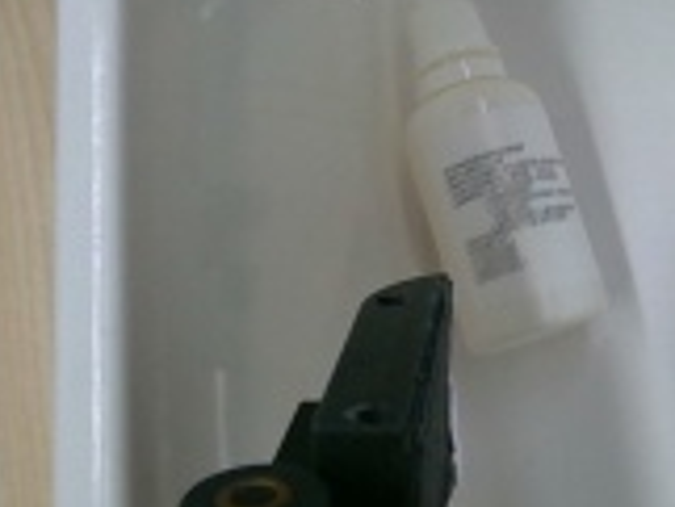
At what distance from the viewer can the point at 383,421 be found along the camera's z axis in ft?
0.240

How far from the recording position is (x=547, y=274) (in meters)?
0.181

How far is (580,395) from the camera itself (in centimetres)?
19.8

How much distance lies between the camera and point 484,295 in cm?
18.4

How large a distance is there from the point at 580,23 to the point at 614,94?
0.020 meters

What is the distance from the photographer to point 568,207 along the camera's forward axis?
0.187 meters

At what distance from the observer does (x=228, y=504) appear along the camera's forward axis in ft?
0.226

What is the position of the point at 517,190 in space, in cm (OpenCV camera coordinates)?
(3.7, -1.3, 18.5)

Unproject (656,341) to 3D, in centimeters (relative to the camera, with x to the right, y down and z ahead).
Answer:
(7.2, 2.0, 19.6)

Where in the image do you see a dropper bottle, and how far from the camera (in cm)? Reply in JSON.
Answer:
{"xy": [492, 199], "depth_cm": 18.5}

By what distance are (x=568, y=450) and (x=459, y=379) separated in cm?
2.9

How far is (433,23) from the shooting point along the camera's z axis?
21.9 cm

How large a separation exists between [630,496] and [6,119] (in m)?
0.190

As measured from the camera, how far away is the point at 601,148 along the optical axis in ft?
0.687
